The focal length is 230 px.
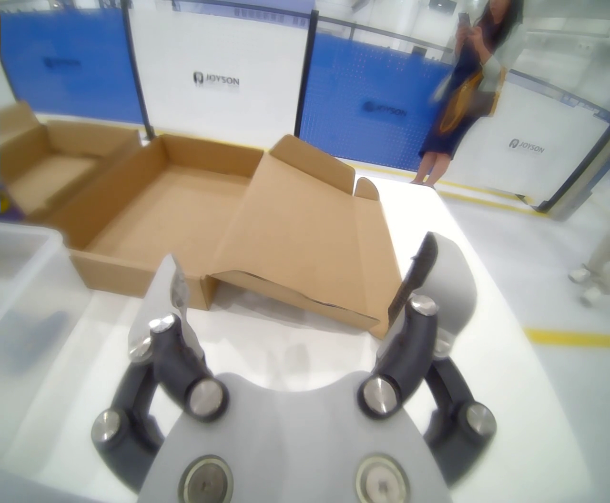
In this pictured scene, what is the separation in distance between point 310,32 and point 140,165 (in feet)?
6.554

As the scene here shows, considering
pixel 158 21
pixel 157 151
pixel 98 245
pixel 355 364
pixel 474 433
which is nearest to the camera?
pixel 474 433

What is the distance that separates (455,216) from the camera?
2210 mm

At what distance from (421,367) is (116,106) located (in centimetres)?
311.8

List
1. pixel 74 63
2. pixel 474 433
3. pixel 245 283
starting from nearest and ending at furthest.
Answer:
1. pixel 474 433
2. pixel 245 283
3. pixel 74 63

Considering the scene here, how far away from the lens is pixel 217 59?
1.831 m

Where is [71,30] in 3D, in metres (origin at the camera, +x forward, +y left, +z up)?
(1.691, 1.944, 1.843)

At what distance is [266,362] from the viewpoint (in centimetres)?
25.0

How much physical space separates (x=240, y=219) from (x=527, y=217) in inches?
138.00

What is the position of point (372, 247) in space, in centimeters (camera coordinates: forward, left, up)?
(39.7, -12.9, -0.8)

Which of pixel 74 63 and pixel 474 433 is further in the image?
pixel 74 63

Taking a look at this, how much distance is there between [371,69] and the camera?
180.6 cm

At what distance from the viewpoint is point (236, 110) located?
2108 millimetres

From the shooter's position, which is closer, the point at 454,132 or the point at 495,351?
the point at 495,351

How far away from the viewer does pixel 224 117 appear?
2.166 metres

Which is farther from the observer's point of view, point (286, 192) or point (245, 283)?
point (286, 192)

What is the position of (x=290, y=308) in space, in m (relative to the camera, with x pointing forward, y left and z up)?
(0.299, 0.010, -0.085)

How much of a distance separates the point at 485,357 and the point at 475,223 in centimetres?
247.7

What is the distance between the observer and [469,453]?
53mm

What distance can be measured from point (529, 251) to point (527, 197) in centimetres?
118.7

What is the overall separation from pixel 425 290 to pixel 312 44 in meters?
2.291

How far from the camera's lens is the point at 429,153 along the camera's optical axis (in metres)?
2.028

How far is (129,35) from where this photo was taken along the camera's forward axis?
1734 millimetres
